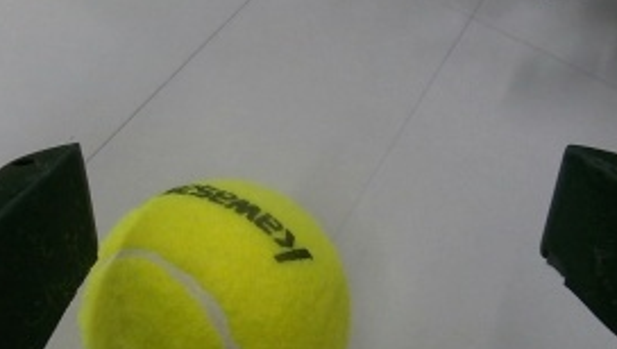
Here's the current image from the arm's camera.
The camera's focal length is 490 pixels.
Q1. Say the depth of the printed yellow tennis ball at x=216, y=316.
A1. 3.8 inches.

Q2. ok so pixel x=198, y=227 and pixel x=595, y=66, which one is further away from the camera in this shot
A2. Pixel x=595, y=66.

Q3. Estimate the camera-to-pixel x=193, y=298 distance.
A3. 3.8 inches.

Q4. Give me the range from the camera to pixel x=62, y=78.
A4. 7.8 inches.

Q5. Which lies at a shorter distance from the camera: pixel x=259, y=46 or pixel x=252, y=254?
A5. Pixel x=252, y=254.

